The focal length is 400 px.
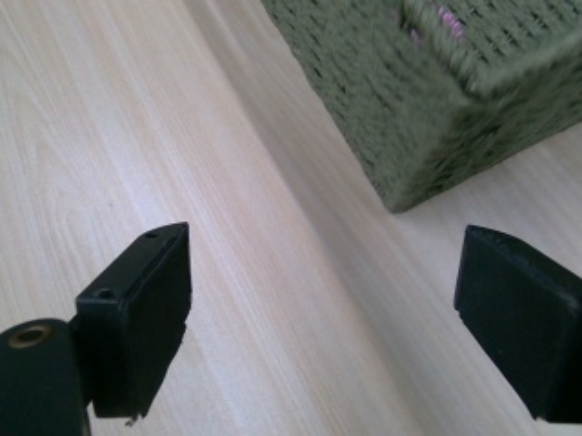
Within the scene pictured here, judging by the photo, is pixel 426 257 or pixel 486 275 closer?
pixel 486 275

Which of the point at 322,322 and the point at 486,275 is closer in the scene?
the point at 486,275

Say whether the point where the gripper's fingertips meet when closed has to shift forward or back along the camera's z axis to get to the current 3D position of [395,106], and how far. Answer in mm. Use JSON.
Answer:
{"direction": "forward", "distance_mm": 30}

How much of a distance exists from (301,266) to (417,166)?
0.294 ft

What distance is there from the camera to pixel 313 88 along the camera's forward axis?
234 mm

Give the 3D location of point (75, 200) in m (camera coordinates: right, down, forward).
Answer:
(-0.130, -0.010, 0.236)

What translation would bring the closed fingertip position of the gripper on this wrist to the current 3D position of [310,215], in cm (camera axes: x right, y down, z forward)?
(0.3, -0.8, 10.6)

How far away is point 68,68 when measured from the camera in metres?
0.258

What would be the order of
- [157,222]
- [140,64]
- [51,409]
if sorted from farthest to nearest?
[140,64]
[157,222]
[51,409]

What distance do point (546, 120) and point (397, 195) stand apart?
0.067m

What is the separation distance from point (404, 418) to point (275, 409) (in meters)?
0.063

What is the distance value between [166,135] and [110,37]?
0.282ft

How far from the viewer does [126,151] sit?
24.0 cm

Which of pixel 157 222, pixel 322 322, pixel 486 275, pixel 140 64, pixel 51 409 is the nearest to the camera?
pixel 51 409

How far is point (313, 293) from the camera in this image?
20.9 cm

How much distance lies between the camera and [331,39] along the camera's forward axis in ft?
0.571

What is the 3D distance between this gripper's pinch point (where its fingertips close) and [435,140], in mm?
51

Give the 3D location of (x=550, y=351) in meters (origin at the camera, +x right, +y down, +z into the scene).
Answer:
(0.045, 0.023, 0.069)

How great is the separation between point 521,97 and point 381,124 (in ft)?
0.191

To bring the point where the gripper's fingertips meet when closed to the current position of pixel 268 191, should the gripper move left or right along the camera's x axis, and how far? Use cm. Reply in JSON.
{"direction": "left", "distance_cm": 2.0}

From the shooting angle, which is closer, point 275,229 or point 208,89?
point 275,229

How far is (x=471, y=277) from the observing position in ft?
0.307

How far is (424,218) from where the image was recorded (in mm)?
212

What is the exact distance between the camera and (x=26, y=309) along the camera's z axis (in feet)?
0.737

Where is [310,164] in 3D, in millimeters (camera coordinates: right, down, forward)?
(11, -30, 225)

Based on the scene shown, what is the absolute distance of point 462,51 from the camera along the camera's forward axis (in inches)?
3.90

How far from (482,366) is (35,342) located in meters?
0.195
